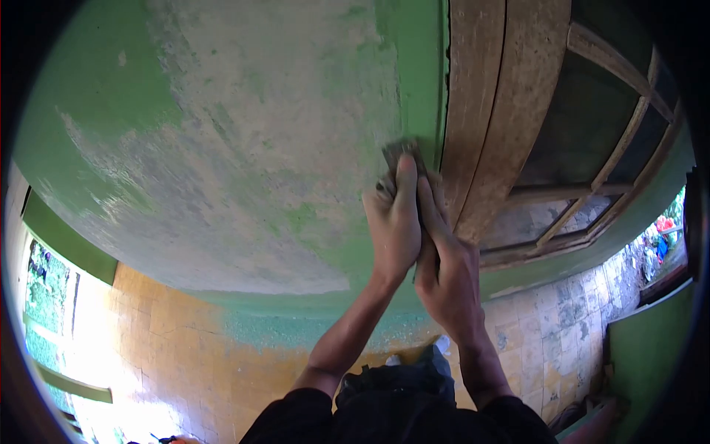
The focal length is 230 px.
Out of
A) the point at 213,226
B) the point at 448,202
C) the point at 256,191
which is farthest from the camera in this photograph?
the point at 213,226

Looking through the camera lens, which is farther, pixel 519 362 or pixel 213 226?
pixel 519 362

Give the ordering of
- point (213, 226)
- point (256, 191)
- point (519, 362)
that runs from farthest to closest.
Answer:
point (519, 362), point (213, 226), point (256, 191)

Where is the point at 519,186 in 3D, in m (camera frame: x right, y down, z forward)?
(0.305, -0.068, 0.338)

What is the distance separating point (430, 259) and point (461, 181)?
120 millimetres

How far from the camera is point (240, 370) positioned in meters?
1.250

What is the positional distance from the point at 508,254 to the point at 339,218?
530mm

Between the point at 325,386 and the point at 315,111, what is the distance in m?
0.347

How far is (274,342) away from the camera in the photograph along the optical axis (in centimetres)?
138.0

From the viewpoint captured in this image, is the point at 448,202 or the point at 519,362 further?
the point at 519,362

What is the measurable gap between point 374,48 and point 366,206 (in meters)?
0.152

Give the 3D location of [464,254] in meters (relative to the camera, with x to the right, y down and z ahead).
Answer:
(0.104, 0.030, 0.199)

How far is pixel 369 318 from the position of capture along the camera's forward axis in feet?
0.892

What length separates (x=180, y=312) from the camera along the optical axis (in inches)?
60.92

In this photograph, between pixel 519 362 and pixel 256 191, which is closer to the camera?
pixel 256 191

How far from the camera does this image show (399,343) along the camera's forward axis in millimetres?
1313

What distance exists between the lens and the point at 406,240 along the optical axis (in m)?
0.211

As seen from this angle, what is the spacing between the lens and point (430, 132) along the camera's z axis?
20.4 centimetres

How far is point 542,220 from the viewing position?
1.501 meters

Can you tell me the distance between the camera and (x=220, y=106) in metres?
0.162

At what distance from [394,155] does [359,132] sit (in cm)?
4.4

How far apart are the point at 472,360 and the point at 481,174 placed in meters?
0.253

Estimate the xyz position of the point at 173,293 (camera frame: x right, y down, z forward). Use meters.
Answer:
(-1.810, 0.693, 1.638)
